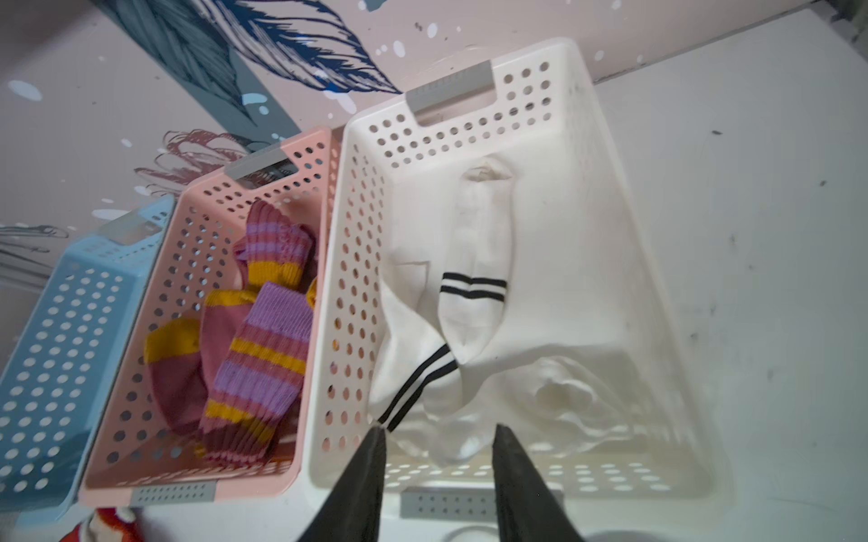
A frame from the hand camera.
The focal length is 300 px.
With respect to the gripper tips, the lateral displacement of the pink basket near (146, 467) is 10 inches left.
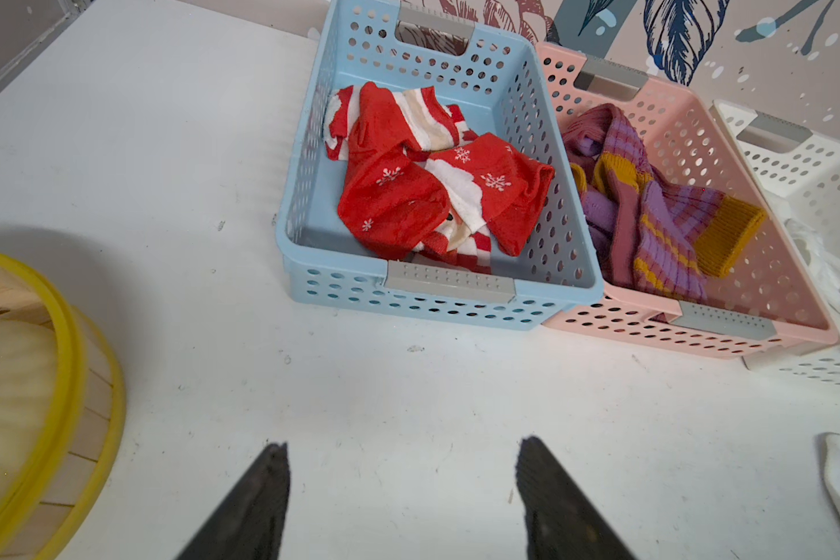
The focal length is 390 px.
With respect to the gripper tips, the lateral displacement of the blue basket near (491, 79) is 4 inches right.
